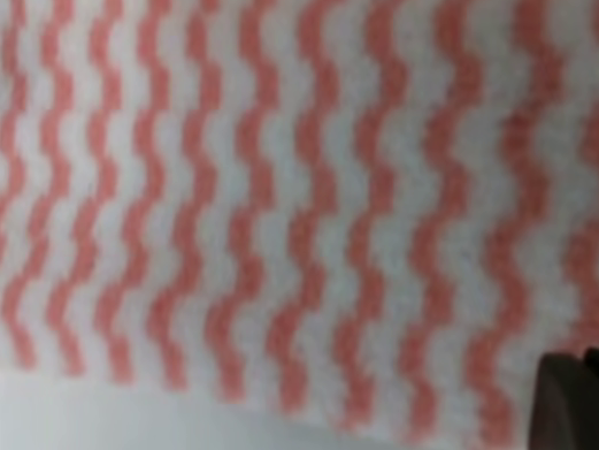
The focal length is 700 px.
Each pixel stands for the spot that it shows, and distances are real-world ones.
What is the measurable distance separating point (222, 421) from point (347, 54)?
0.309 ft

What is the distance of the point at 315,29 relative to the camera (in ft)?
0.540

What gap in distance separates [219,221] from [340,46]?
5.0 cm

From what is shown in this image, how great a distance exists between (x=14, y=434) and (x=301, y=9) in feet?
0.476

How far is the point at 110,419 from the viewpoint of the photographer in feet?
0.626

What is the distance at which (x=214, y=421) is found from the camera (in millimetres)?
176

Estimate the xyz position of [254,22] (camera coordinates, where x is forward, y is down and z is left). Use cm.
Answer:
(17.2, -4.9, 1.1)

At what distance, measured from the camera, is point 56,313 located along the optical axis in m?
0.193

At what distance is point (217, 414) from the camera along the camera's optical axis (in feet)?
0.576

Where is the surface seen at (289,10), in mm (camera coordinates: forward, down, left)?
(168, -50, 2)

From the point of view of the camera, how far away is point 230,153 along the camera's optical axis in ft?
0.566

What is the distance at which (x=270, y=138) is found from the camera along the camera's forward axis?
0.548ft

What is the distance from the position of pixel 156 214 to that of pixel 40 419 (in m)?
0.072

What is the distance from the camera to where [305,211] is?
0.525 ft

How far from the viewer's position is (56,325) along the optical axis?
19.3 centimetres

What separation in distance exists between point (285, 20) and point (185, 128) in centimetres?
3.7

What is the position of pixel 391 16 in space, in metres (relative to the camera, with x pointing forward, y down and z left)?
(0.157, -0.046, -0.020)

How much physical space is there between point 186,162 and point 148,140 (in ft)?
0.045
